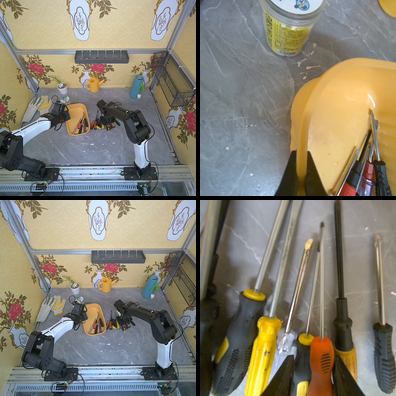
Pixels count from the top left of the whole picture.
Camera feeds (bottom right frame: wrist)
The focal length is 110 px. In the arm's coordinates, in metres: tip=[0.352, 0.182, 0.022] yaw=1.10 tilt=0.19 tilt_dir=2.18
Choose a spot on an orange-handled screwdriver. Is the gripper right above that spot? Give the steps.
Orange-handled screwdriver: pixel (322, 361)
Going straight down, the gripper lands at: (310, 361)
Gap right in the image ≈ 0.008 m
Gap up in the image ≈ 0.012 m
Image right, in the arm's axes = (cos(yaw), sin(yaw)) = (cos(1.10), sin(1.10)) = (0.454, 0.891)
Image up, in the arm's axes = (-sin(yaw), cos(yaw)) = (-0.891, 0.454)
Move = gap right × image right + gap up × image up = 0.008 × (0.454, 0.891) + 0.012 × (-0.891, 0.454) = (-0.007, 0.013) m
Target = tip + move = (0.352, 0.182) + (-0.007, 0.013) = (0.345, 0.195) m
Distance to move = √((-0.007)² + 0.013²) = 0.015 m
Lined up (within 0.02 m)? 0.015 < 0.02, so yes
